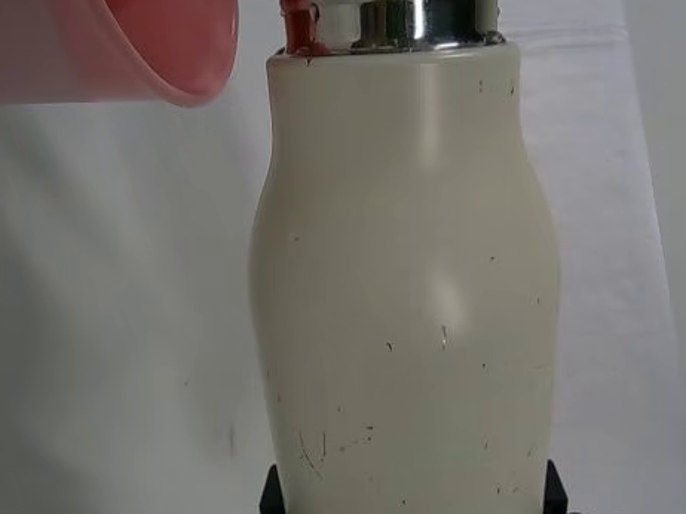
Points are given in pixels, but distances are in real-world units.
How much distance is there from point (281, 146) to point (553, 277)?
0.06 meters

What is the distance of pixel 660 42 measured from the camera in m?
0.58

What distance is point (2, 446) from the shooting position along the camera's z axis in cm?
17.2

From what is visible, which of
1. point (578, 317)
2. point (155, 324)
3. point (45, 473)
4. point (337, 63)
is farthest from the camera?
point (578, 317)

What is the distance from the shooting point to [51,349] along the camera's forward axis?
7.71 inches

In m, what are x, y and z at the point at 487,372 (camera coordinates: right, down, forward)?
(0.029, 0.023, 0.113)

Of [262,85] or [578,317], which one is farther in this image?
[578,317]

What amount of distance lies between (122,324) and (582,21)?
567mm

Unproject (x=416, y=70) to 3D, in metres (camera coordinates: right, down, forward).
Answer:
(0.012, -0.031, 0.099)

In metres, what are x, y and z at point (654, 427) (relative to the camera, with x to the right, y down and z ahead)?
(0.260, 0.142, 0.461)

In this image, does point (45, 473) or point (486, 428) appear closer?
point (486, 428)

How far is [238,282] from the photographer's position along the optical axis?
343mm

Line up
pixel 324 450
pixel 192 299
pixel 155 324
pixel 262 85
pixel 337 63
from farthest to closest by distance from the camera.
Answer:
pixel 262 85
pixel 192 299
pixel 155 324
pixel 324 450
pixel 337 63

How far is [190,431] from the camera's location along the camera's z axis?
27.6cm

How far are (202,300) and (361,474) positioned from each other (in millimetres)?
192

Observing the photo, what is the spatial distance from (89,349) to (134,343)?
0.03m

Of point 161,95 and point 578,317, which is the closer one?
point 161,95

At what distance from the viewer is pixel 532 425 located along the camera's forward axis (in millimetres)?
127

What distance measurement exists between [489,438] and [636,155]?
51.2 centimetres

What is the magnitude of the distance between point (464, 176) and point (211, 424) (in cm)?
23.2

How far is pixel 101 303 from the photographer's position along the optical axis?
22.3 cm

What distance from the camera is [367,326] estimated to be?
4.34 inches

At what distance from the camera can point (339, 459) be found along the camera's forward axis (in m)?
0.12
